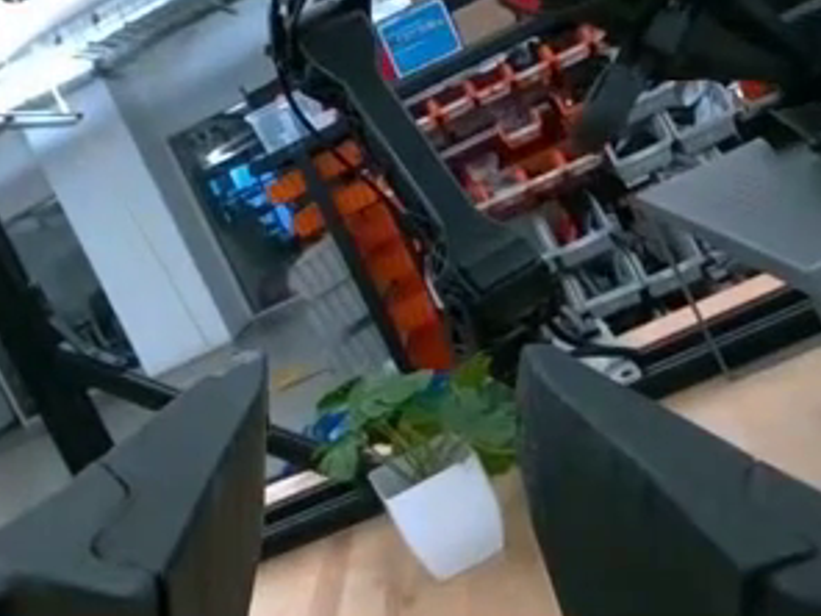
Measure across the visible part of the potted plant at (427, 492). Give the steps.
Physical span ≈ 13.3 cm
Edges: (406, 375), (443, 577)
Apparent span = √((443 - 406)² + (577 - 375)²) = 205 px
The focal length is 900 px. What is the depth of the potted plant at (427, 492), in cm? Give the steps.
Depth = focal length · physical span / apparent span = 900 · 13.3 / 205 = 58.4 cm
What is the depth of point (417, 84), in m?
2.29
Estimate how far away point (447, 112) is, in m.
2.36
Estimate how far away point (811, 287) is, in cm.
35.7
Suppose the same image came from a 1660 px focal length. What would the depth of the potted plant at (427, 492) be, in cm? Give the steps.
Depth = focal length · physical span / apparent span = 1660 · 13.3 / 205 = 107.7 cm
